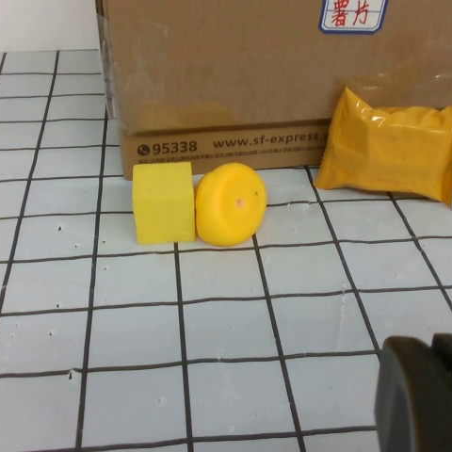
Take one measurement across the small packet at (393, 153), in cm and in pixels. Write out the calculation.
Actual span ~ 5.4 cm
Endpoints: (388, 191), (400, 107)
Span in pixels = sqrt((400 - 388)**2 + (191 - 107)**2) = 85 px
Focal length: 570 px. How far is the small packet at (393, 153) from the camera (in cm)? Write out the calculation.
Distance from the camera = focal length * actual span / span in pixels = 570 * 5.4 / 85 = 36.2 cm
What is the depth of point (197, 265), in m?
0.33
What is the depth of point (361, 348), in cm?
28.8
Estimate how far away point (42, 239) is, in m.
0.35
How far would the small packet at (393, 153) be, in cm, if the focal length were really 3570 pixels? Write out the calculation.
Distance from the camera = focal length * actual span / span in pixels = 3570 * 5.4 / 85 = 226.8 cm
